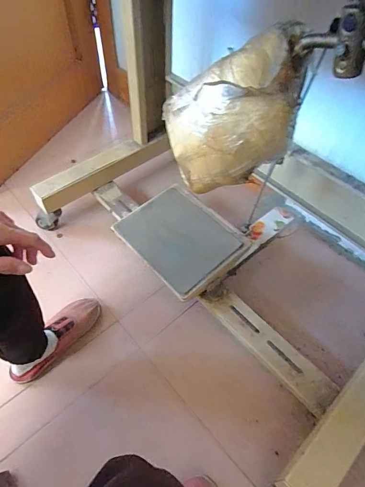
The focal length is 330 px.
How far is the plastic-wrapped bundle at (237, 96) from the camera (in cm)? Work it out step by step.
Edge pixels: (170, 147), (310, 52)
Actual size ≈ 17.2 cm
Apparent size = √((310 - 170)² + (147 - 52)²) = 169 px
Depth = focal length × actual size / apparent size = 330 × 17.2 / 169 = 33.6 cm
